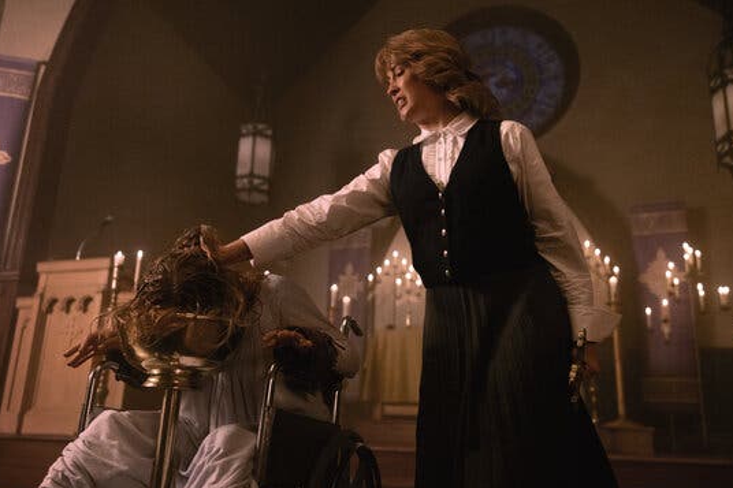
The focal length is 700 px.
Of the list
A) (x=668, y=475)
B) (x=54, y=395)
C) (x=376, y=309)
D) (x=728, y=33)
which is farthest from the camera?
(x=376, y=309)

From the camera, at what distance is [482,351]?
4.71 ft

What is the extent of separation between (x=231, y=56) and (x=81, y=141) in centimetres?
268

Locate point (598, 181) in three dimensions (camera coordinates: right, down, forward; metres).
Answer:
(2.50, -0.68, 7.47)

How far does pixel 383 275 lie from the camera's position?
25.8 feet

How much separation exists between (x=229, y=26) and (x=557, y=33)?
3.90 meters

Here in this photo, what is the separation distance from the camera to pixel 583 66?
8016 millimetres

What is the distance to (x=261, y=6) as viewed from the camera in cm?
768

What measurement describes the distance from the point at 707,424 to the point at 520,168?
573 cm

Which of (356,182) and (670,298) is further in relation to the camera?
(670,298)

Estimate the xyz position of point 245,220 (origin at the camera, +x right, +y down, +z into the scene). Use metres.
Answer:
(-1.52, -0.29, 8.74)

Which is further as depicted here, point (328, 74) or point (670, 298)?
point (328, 74)

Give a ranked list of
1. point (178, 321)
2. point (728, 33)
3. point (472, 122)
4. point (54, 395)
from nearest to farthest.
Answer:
point (178, 321), point (472, 122), point (54, 395), point (728, 33)

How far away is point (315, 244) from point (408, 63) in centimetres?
50

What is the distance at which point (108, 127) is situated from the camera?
242 inches

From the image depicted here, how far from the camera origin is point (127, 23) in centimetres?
642

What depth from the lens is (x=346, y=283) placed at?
7887mm

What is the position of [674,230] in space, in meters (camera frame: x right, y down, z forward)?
(3.05, -0.13, 6.83)

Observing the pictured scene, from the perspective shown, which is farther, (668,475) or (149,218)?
(149,218)

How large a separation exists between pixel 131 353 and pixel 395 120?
23.9ft

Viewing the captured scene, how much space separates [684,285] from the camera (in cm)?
658

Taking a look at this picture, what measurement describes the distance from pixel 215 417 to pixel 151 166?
5.33 metres

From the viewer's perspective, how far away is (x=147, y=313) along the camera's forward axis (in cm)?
136
